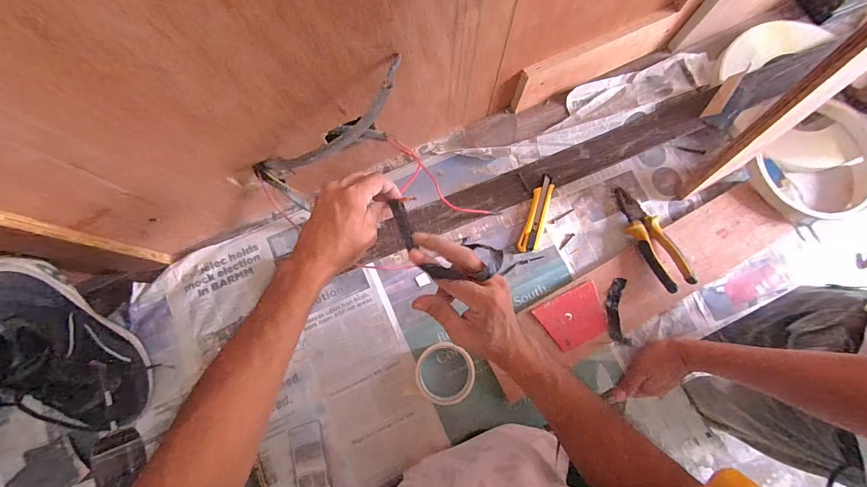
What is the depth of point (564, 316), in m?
0.588
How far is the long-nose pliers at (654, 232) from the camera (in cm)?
61.6
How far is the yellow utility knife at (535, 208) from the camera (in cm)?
63.3
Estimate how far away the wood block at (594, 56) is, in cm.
64.4
